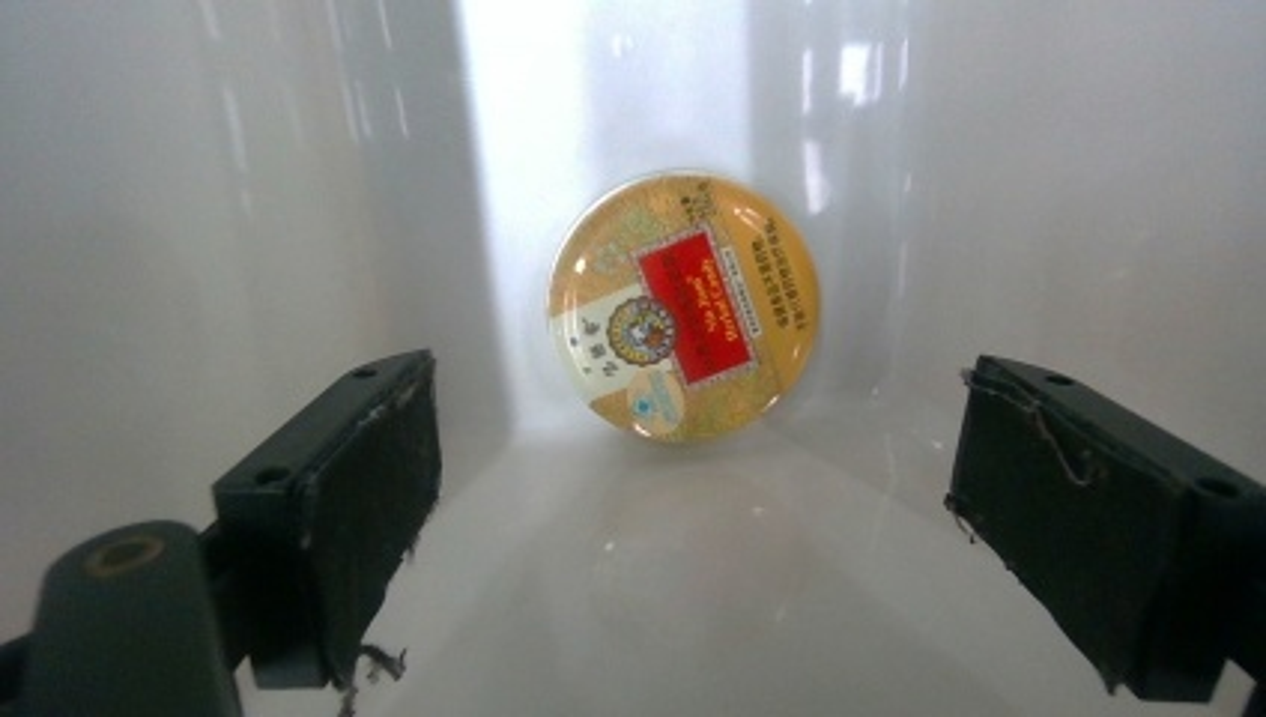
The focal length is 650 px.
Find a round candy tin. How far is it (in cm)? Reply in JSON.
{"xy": [682, 288], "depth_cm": 17.5}
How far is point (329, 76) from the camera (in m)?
0.171
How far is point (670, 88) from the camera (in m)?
0.177
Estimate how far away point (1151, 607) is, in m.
0.065
